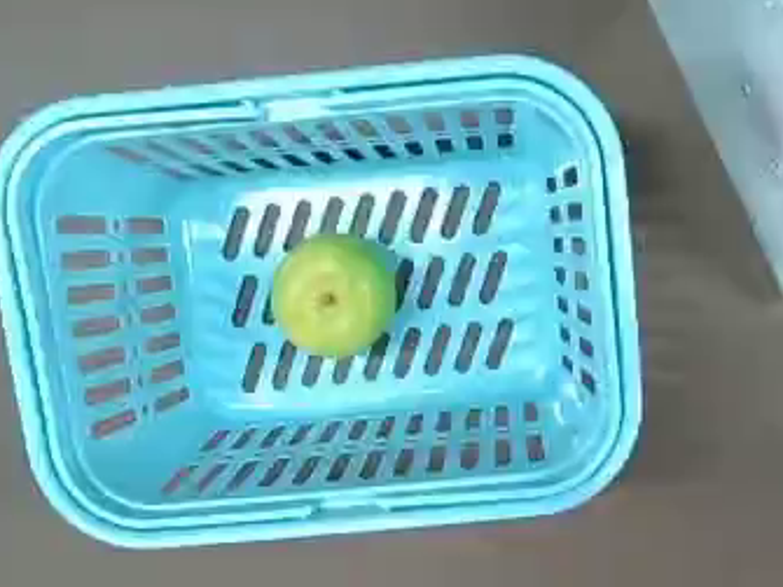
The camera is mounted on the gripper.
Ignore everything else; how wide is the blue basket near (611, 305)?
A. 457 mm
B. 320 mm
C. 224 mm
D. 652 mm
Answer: B
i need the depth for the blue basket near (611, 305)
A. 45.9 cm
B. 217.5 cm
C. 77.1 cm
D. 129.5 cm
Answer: A
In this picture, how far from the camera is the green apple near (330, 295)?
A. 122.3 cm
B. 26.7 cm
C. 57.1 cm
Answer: C
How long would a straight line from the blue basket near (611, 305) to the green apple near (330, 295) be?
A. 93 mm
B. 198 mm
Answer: B
